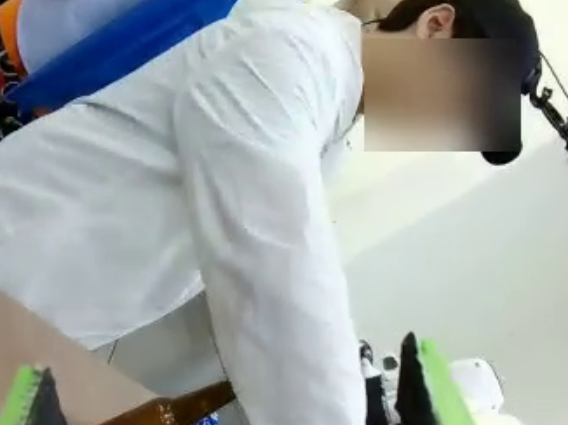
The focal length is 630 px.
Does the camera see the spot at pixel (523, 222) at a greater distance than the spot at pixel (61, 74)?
Yes
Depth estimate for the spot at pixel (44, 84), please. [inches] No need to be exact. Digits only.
40
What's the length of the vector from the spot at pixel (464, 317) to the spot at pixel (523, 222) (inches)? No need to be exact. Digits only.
27
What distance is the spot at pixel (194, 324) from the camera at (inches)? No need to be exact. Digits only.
100
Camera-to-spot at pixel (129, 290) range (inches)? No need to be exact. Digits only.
31
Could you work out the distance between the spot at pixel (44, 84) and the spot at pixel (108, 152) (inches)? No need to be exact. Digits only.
17
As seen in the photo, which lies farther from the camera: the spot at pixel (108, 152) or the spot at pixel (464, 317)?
spot at pixel (464, 317)
